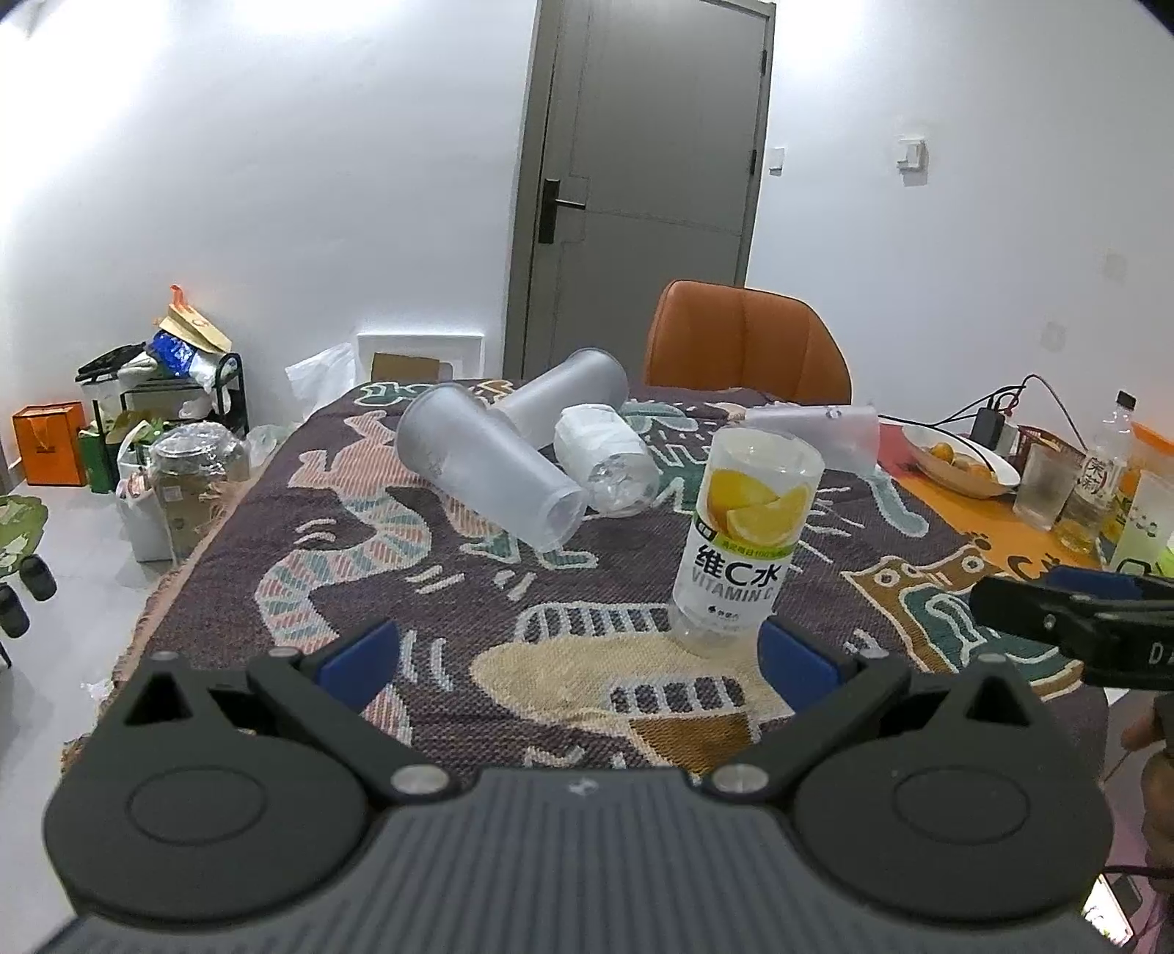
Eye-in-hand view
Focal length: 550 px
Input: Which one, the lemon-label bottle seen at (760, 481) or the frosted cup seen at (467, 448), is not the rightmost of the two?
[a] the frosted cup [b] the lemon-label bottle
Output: a
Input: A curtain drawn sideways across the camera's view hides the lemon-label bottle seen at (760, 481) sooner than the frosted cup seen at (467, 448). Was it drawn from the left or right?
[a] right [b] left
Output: a
